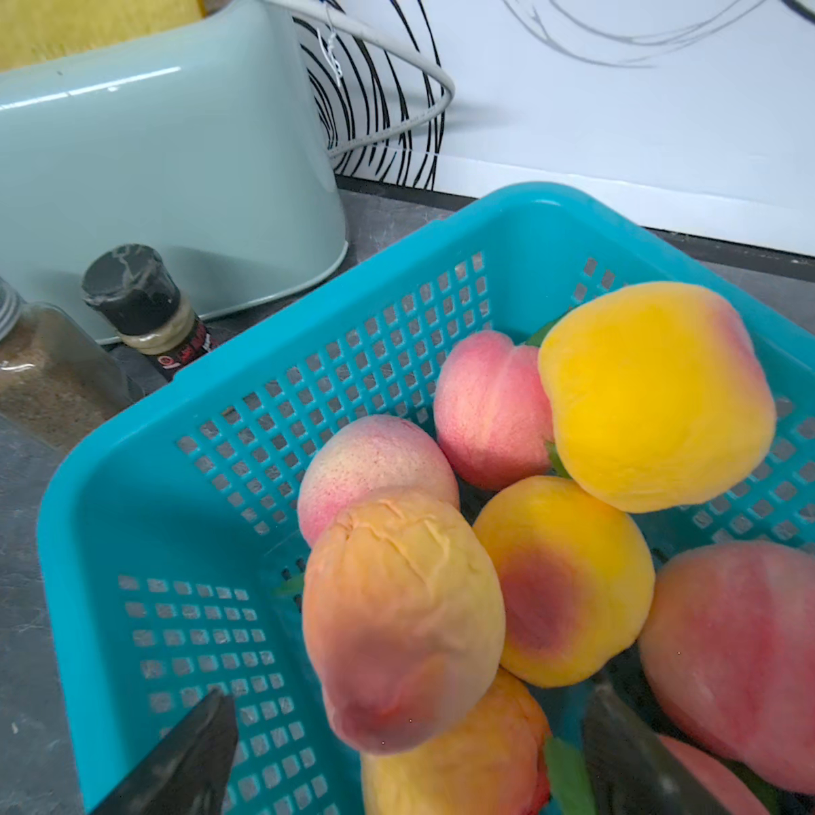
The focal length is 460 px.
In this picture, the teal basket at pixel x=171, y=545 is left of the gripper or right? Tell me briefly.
Confirmed: left.
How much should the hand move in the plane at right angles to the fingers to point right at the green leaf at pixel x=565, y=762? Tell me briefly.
52 mm right and 81 mm down in the tool frame.
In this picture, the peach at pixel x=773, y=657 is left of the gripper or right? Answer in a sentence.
I'd say right.
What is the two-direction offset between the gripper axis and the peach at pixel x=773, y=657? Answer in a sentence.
In the end effector's frame, pointing the fingers straight at the peach at pixel x=773, y=657 calls for a shift of 116 mm right and 45 mm down.
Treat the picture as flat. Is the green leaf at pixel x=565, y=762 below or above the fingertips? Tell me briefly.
The green leaf at pixel x=565, y=762 appears below the fingertips in the picture.
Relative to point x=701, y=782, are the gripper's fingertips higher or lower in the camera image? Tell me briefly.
The gripper's fingertips are higher in the camera image.
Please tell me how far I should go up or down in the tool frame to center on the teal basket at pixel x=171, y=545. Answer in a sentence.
For the arm to point straight at the teal basket at pixel x=171, y=545, its up/down shift in the gripper frame is 52 mm down.
